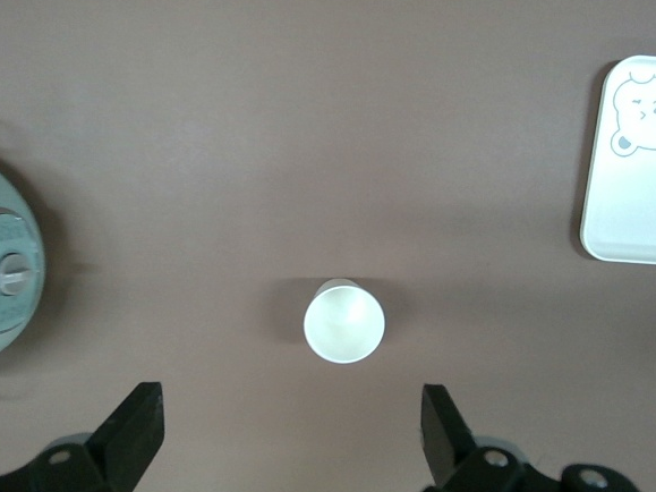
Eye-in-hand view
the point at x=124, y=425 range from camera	12.3 cm
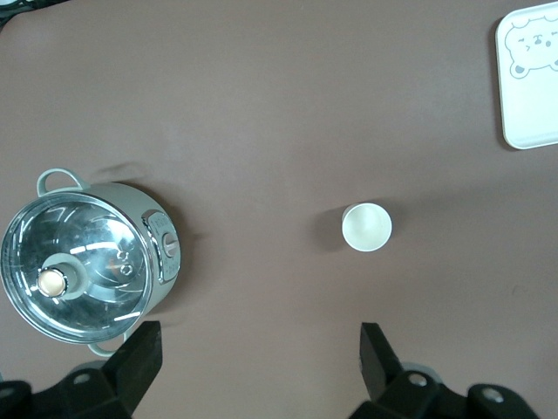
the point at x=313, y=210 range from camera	61.5 cm
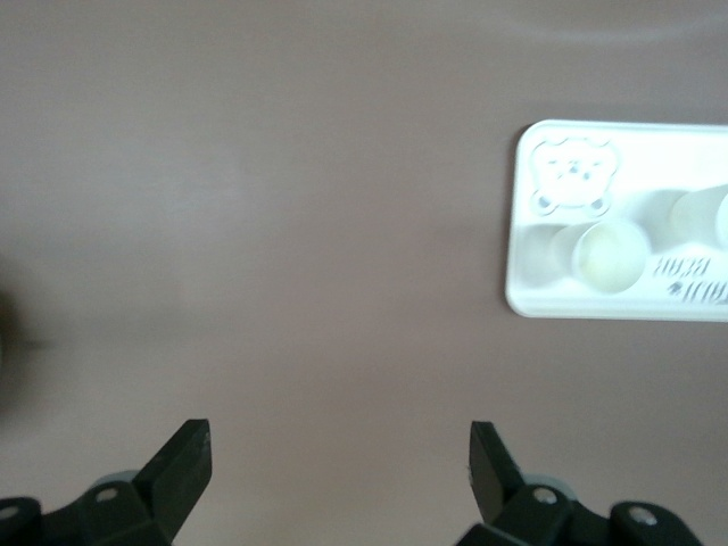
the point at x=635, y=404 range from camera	54.7 cm
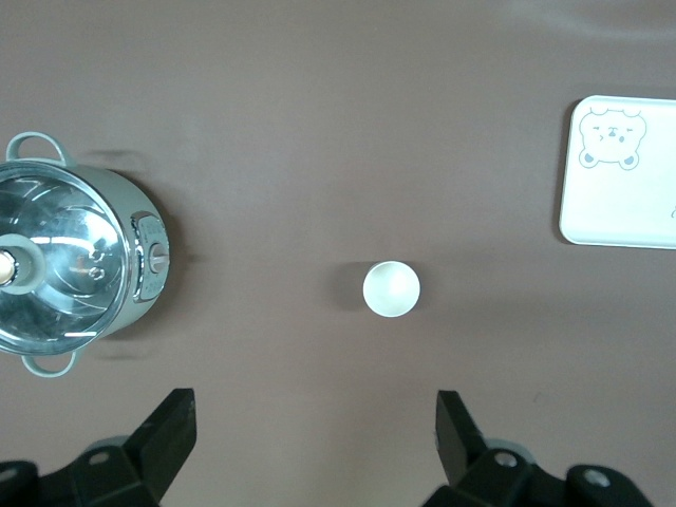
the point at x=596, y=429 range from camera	67.3 cm
